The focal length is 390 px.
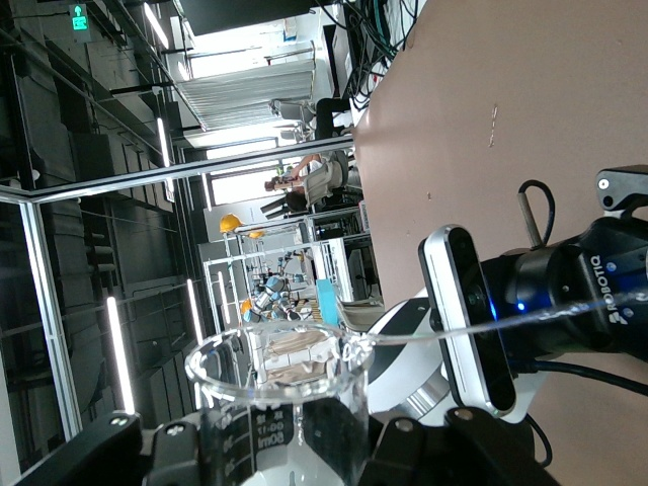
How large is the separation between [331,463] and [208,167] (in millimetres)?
1388

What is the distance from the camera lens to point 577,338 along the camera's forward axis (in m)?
0.220

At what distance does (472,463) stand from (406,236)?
934 millimetres

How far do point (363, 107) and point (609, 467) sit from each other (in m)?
0.999

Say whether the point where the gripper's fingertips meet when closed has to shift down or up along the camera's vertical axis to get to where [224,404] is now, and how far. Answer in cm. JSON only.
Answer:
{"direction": "up", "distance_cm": 1.9}

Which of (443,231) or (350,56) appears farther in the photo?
(350,56)

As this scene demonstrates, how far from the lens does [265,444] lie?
9.9 centimetres

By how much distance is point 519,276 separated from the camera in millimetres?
244

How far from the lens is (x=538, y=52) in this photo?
0.422 metres

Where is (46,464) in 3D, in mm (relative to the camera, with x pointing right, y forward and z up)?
(-61, 85, -48)

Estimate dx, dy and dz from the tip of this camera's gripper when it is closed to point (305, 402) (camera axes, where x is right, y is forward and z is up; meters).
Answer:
(0.005, -0.063, 0.019)

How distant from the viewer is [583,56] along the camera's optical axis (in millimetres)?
364

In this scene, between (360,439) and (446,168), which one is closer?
(360,439)

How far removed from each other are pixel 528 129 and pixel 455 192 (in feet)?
0.758

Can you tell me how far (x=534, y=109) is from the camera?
44.5cm

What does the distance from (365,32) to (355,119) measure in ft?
1.260

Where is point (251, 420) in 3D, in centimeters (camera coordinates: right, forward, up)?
(-1.9, 9.8, -4.4)

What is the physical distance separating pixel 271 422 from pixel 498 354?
0.164 metres

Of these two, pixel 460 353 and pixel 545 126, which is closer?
pixel 460 353

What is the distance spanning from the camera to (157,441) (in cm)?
10.3

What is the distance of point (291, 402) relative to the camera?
0.099 m

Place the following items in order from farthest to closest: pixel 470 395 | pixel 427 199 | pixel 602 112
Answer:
pixel 427 199 → pixel 602 112 → pixel 470 395

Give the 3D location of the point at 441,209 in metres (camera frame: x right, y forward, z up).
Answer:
(0.223, 0.757, 0.069)

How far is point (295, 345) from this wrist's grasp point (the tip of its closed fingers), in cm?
3.2

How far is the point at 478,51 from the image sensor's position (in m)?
0.532

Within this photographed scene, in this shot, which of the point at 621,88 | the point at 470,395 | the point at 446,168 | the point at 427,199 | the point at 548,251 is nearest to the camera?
the point at 470,395

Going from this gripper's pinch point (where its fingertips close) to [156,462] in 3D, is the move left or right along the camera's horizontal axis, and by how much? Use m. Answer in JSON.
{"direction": "left", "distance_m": 0.031}
